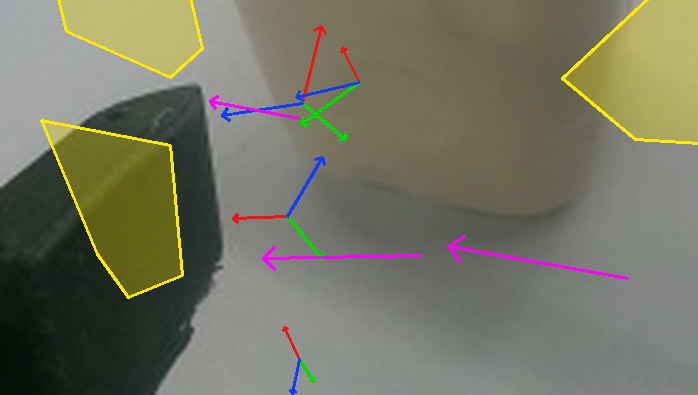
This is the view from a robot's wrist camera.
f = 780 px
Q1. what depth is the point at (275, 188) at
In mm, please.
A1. 216

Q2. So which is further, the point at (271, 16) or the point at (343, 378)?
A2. point at (343, 378)

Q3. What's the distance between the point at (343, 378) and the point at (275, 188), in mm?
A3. 57

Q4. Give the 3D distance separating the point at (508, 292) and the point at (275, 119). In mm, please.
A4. 85

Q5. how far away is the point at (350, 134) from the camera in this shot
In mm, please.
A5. 181

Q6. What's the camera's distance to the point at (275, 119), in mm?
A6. 229

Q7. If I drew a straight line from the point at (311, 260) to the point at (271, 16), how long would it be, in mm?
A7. 68

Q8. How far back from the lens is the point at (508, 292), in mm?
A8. 187

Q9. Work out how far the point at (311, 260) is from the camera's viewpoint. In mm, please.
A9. 202

